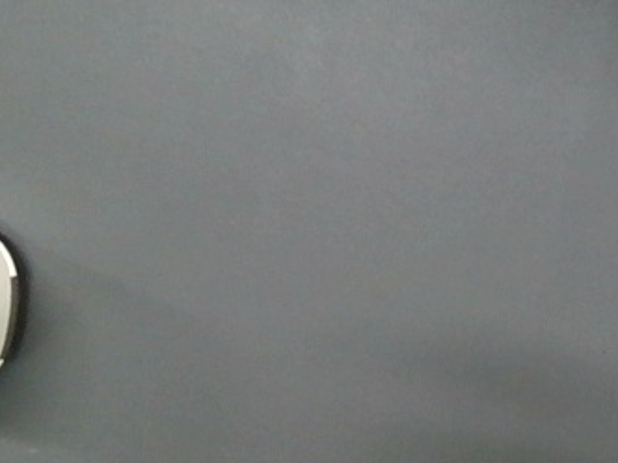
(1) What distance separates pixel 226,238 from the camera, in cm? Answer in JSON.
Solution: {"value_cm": 58.2}
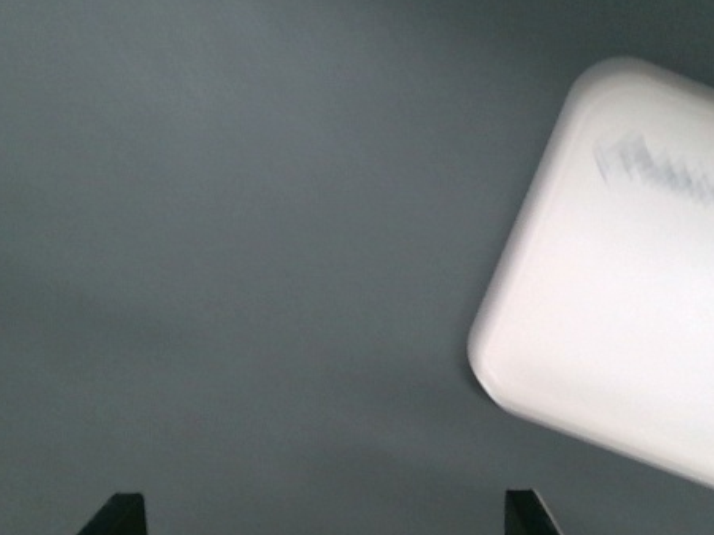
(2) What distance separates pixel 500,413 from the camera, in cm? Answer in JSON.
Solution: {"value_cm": 40.9}
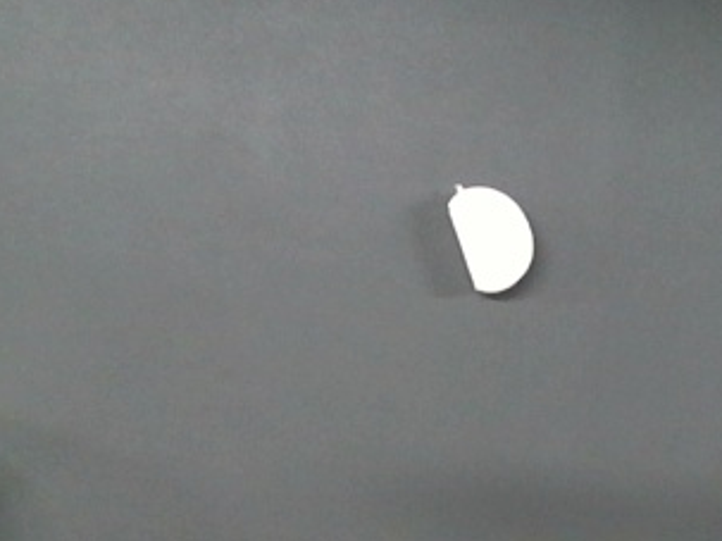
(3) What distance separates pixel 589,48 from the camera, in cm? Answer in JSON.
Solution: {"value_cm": 56.6}
